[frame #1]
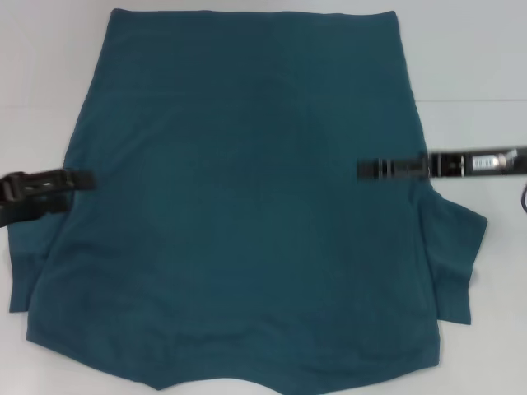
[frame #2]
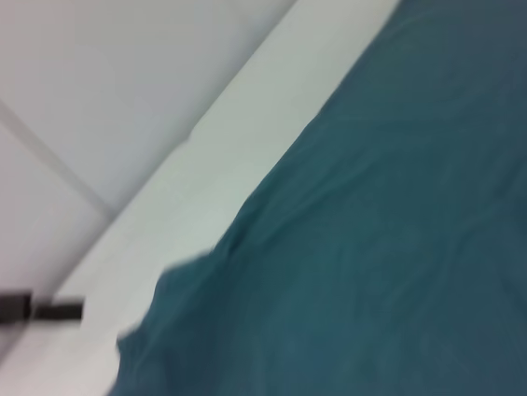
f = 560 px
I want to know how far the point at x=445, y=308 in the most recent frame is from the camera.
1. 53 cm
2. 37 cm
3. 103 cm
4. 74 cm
2
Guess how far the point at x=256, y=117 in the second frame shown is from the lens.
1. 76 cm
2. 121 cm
1
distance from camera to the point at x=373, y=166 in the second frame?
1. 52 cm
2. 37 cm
1
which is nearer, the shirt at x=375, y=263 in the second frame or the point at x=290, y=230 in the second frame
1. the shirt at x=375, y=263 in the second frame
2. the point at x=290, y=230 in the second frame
1
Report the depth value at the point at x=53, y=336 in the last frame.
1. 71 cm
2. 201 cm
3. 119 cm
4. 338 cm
1
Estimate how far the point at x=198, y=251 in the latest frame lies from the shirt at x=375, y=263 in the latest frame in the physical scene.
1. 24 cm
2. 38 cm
1
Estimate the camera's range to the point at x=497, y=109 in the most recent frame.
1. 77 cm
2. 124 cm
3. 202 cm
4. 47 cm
4
